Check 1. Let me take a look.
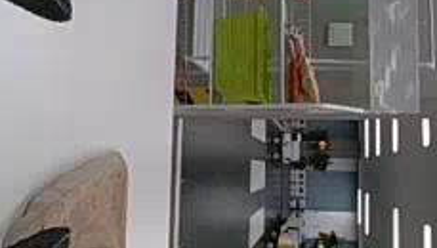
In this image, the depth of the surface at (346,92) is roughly 2.1 m.
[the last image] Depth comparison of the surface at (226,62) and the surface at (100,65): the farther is the surface at (226,62).
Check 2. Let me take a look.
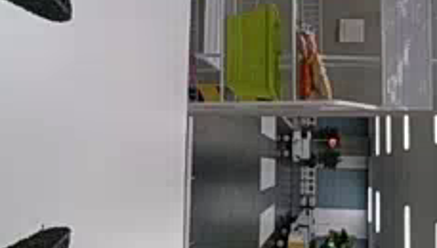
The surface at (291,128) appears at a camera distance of 9.9 m.
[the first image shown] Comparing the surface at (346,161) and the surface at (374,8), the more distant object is the surface at (346,161).
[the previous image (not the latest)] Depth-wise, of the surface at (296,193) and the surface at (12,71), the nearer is the surface at (12,71).
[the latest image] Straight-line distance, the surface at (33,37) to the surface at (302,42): 1.3 m.
